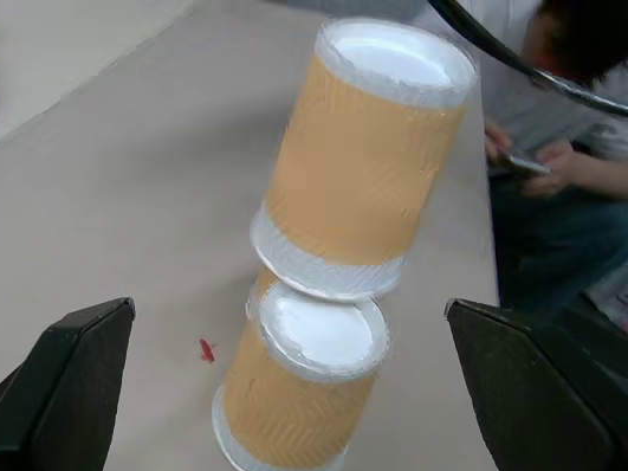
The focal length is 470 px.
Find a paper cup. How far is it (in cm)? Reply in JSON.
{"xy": [380, 109], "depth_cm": 13.8}
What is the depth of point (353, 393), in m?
0.179
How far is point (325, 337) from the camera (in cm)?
17.6
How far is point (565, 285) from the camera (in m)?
1.039
